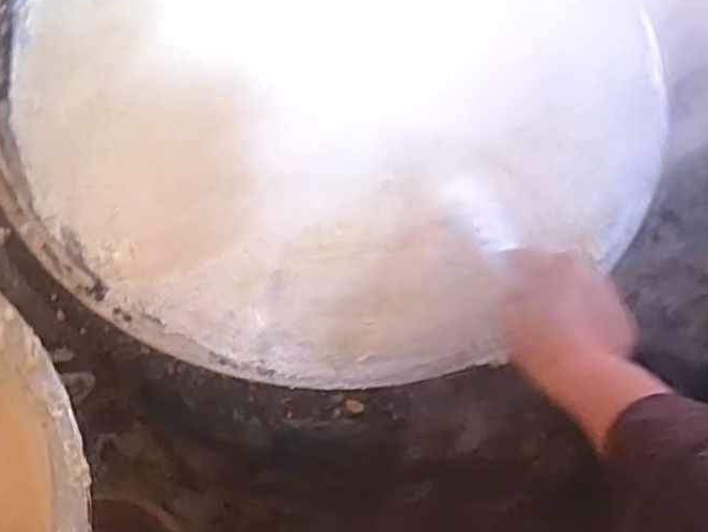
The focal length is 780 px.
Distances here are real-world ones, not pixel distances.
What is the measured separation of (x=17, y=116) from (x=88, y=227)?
0.131 meters

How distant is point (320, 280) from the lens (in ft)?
2.152

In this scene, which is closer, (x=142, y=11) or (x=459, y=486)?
(x=142, y=11)

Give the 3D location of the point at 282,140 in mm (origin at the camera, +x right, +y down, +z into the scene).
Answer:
(-64, -107, 673)

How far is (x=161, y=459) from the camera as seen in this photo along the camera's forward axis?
125.4cm

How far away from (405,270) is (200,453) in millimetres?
716

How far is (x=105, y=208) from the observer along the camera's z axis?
0.641 metres

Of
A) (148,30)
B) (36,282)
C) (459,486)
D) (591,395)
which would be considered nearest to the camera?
(591,395)

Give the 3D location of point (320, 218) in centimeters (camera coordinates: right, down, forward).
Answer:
(-3.1, -4.0, 66.8)

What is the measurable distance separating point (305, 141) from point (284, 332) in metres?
0.167

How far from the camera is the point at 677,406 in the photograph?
17.29 inches

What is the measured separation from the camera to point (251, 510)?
127.3 cm

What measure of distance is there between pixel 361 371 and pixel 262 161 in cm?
19.6

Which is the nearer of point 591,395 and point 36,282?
point 591,395

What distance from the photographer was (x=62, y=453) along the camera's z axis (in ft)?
1.920

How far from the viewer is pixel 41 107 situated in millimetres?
674

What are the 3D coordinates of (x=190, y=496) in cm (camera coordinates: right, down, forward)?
(-26.8, 37.5, 123.5)

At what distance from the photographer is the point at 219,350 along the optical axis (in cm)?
61.3

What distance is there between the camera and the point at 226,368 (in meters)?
0.611

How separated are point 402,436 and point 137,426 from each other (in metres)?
0.457

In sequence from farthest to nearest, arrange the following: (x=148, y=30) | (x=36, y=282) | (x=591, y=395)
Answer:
1. (x=148, y=30)
2. (x=36, y=282)
3. (x=591, y=395)

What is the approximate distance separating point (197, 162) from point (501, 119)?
0.265 metres
